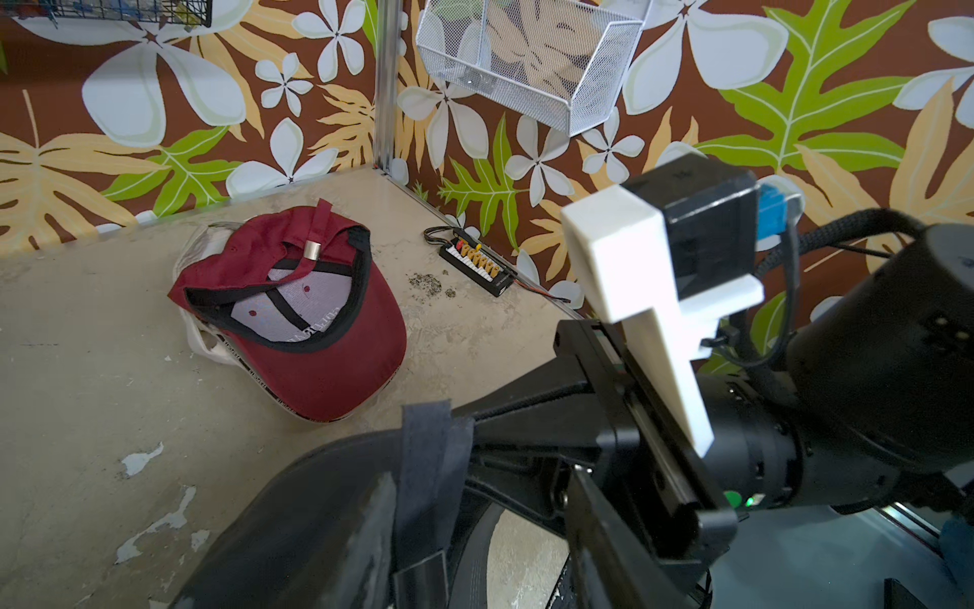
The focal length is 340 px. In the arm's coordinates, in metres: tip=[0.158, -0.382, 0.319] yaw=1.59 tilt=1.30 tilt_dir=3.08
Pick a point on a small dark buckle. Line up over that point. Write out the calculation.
Small dark buckle: pixel (420, 578)
Spot straight below the gripper: (453, 535)
Error right in the image ≈ -0.010 m
Error up in the image ≈ -0.011 m
Image right, in the arm's axes = (cos(yaw), sin(yaw)) = (cos(1.59), sin(1.59)) = (-0.019, 1.000)
Image up, in the arm's axes = (-sin(yaw), cos(yaw)) = (-1.000, -0.019)
Move = error right × image right + error up × image up = -0.010 × (-0.019, 1.000) + (-0.011) × (-1.000, -0.019) = (0.011, -0.010) m
New position = tip + move = (0.158, -0.382) + (0.011, -0.010) = (0.169, -0.392) m
Distance to move = √(0.011² + (-0.010)²) = 0.015 m
Already lined up (within 0.02 m)? 0.015 < 0.02, so yes
